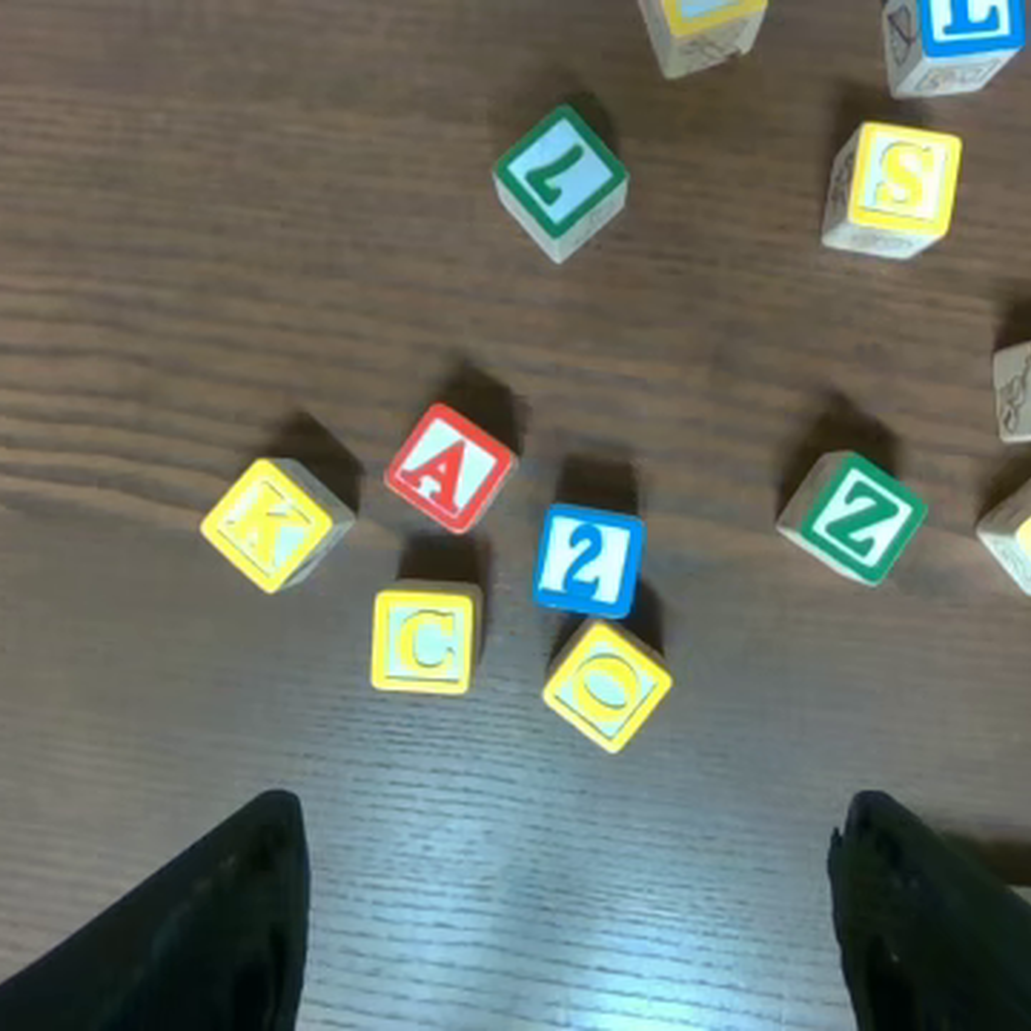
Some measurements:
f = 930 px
Where along the depth axis is the yellow-faced cube located at column 608, row 683, counting from the camera? No need to be exact.
About 0.28 meters.
is the yellow-faced cube located at column 608, row 683 over 0.072 meters wide
(Y/N)
N.
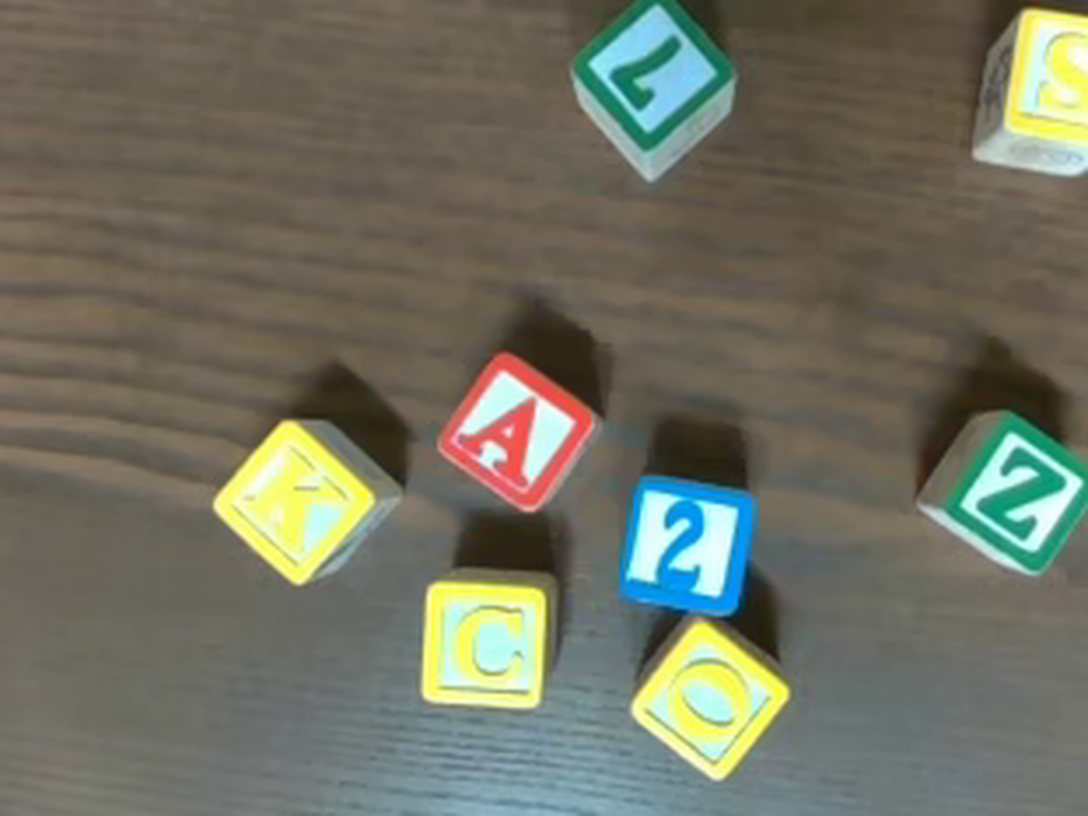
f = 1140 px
Where along the depth axis is the green-edged cube located at column 1009, row 492, counting from the camera? No need to be exact.
About 0.28 meters.
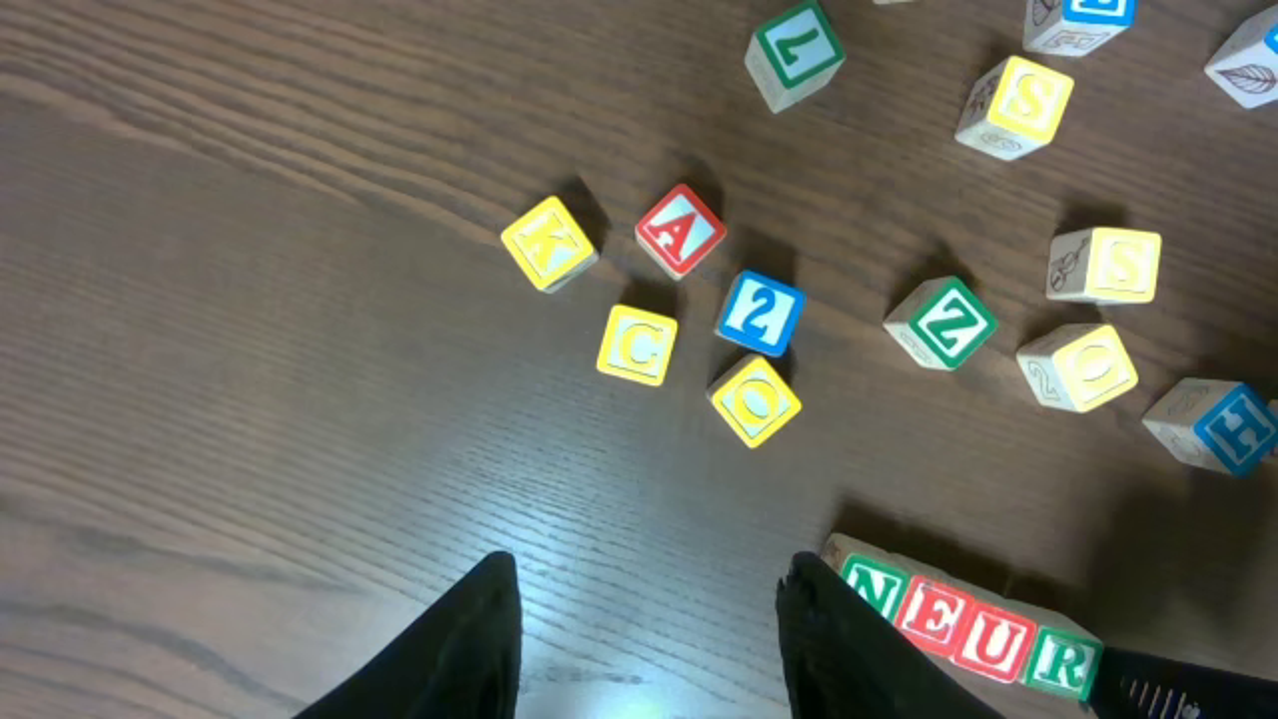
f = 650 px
Where along the depth axis is the yellow-faced cube located at column 755, row 402, counting from the camera? No need to be exact.
About 0.28 meters.
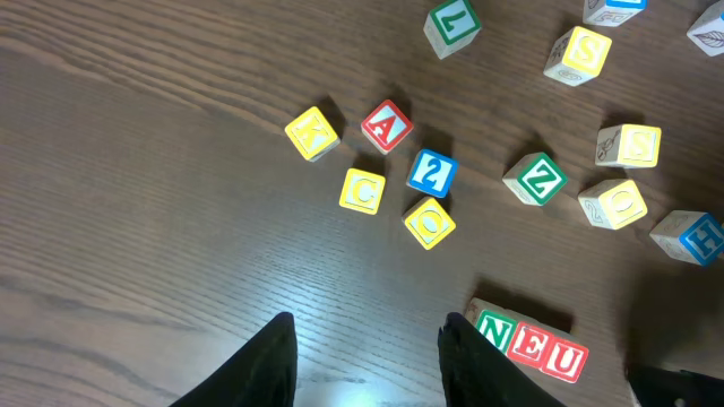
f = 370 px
Where along the depth axis is the yellow-faced cube located at column 428, row 221, counting from the camera? No need to be exact.
About 0.28 meters.
